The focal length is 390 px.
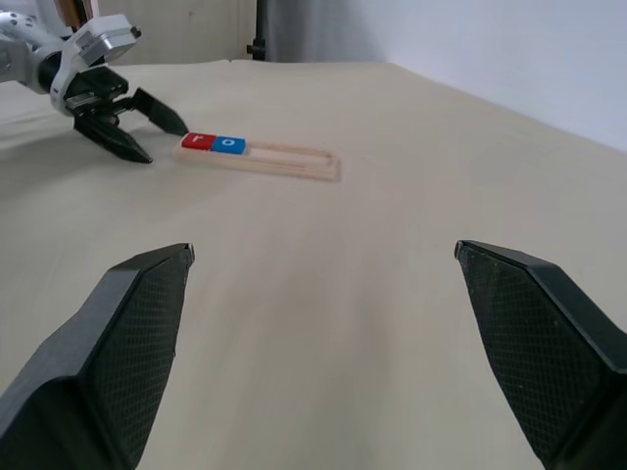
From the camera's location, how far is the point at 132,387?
0.067m

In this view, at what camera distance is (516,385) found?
2.98 inches

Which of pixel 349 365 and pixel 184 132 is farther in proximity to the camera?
pixel 184 132

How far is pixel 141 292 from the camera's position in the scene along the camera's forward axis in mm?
71

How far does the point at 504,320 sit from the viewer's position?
8.0 cm

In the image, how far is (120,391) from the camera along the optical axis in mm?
63

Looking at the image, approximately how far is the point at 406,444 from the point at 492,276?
0.400 ft

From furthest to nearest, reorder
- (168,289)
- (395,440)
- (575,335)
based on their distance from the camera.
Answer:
(395,440)
(168,289)
(575,335)

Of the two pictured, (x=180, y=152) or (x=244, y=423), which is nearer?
(x=244, y=423)

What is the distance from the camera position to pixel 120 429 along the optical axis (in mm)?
63

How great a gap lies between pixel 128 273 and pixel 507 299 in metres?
0.076

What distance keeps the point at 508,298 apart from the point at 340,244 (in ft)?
0.728

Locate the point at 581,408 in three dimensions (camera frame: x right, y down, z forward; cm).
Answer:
(4.3, 2.8, 6.0)

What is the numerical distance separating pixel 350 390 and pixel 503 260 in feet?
0.447

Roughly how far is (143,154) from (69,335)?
0.356 meters

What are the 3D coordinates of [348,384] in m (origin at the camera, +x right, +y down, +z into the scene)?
(0.020, 0.077, 0.197)

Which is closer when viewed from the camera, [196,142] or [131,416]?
[131,416]

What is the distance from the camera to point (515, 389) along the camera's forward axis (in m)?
0.076

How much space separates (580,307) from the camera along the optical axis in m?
0.065

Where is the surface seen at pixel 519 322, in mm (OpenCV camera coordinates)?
(41, 17, 75)

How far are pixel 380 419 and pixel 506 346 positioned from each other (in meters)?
0.122

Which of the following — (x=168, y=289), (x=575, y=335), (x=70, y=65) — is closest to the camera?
(x=575, y=335)

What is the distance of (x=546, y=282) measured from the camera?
0.230ft
